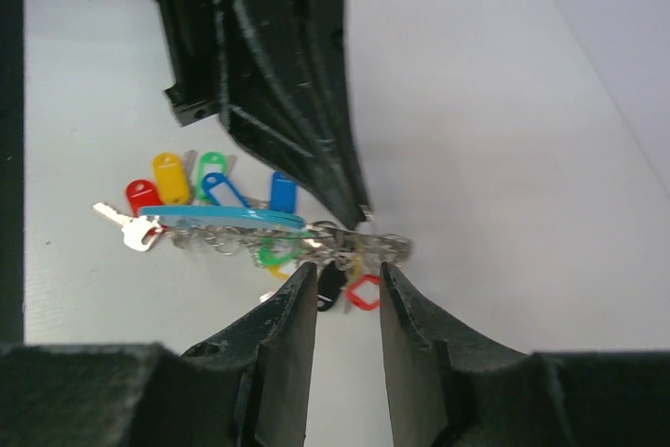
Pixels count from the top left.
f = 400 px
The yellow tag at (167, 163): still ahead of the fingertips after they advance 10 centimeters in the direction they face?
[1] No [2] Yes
[2] Yes
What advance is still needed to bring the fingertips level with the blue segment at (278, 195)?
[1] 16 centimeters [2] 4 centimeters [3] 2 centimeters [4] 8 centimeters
[1] 16 centimeters
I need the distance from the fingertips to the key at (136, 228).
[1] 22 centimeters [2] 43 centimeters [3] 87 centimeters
[1] 22 centimeters
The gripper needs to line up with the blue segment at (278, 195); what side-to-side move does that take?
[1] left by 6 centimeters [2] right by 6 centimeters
[1] left by 6 centimeters
